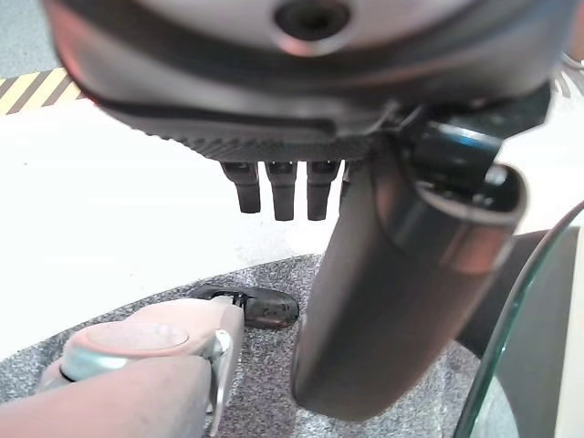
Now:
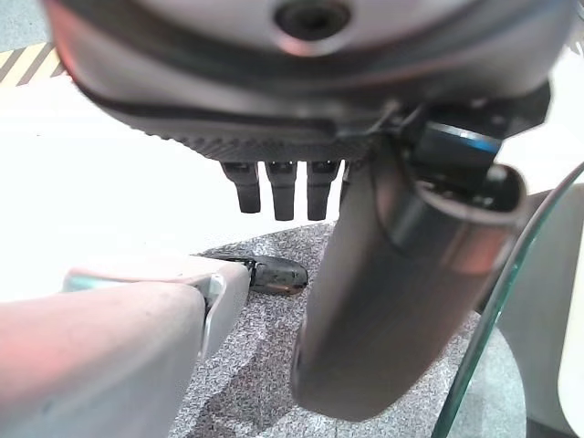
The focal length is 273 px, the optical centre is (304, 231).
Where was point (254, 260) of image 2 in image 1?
[243, 293]
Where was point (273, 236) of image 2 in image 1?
[264, 267]
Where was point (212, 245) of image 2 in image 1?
[200, 276]
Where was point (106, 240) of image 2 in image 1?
[90, 272]
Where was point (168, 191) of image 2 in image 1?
[157, 221]
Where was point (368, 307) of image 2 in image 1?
on the gripper
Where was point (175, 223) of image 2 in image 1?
[163, 254]
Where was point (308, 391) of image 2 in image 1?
on the gripper
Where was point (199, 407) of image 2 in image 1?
out of view
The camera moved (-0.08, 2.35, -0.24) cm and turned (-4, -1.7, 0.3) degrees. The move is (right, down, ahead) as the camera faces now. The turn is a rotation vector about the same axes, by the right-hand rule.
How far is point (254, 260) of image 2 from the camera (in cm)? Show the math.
In image 1: (243, 293)
Lens distortion: small
Without the rotation = (243, 293) rotated by (4, 1.7, -0.3) degrees = (252, 273)
Parallax in y = 273 - 260 = 13 px
Pixels from centre = 273 - 231 = 42 px
Depth = (focal length * move down - pixels from centre * move ahead) / parallax = (273 * 2.35 - 42 * (-0.24)) / 13 = (641.55 - (-10.08)) / 13 = 651.63 / 13 = 50.1 cm
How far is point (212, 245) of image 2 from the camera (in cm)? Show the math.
In image 1: (200, 276)
Lens distortion: small
Without the rotation = (200, 276) rotated by (4, 1.7, -0.3) degrees = (210, 257)
Parallax in y = 257 - 245 = 12 px
Pixels from centre = 257 - 231 = 26 px
Depth = (focal length * move down - pixels from centre * move ahead) / parallax = (273 * 2.35 - 26 * (-0.24)) / 12 = (641.55 - (-6.24)) / 12 = 647.79 / 12 = 54.0 cm
